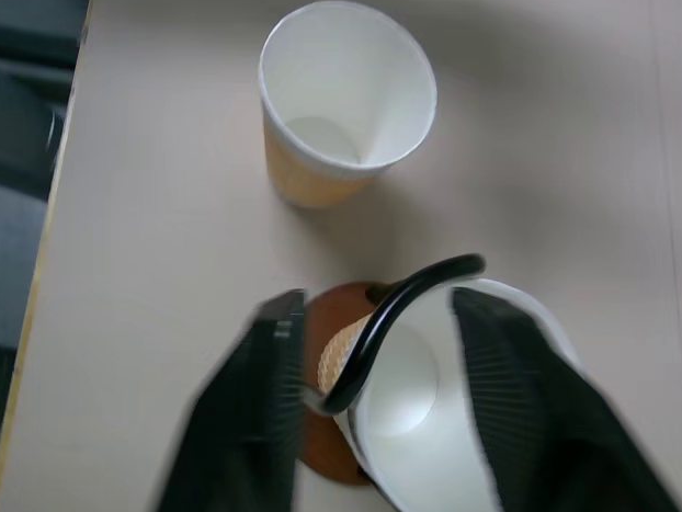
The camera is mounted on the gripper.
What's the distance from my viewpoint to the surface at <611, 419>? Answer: 2.5 inches
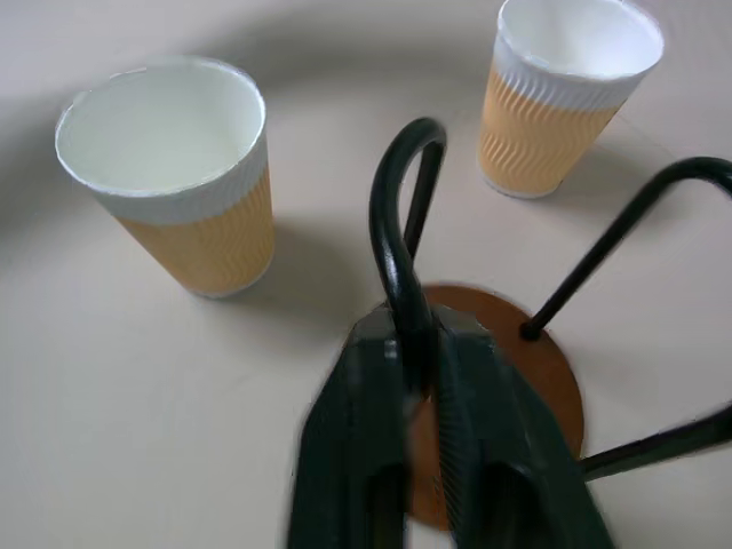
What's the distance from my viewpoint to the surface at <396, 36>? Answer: 13.0 inches
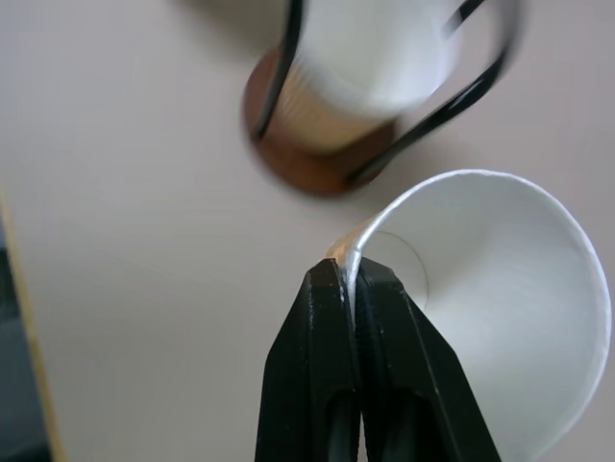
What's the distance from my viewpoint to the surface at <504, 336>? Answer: 4.8 inches
